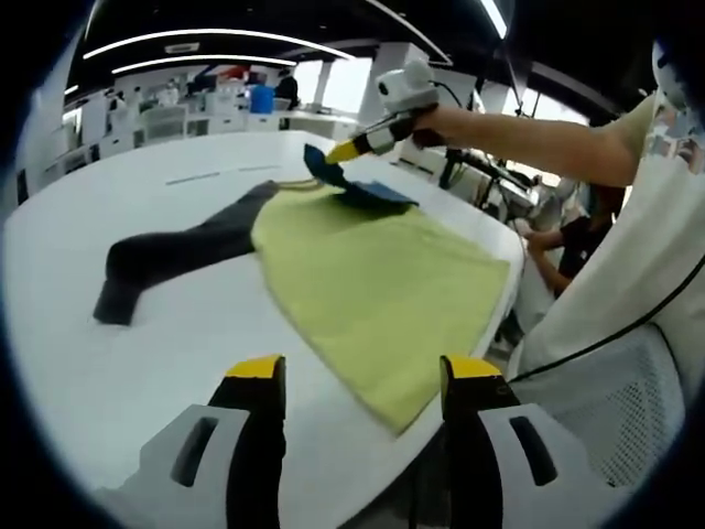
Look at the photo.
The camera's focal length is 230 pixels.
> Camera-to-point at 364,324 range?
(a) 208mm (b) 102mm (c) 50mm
a
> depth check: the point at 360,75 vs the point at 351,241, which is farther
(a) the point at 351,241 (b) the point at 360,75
b
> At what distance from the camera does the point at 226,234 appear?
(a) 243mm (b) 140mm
a
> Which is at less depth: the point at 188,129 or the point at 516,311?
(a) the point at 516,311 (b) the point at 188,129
a
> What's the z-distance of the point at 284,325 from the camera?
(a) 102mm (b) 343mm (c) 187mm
c
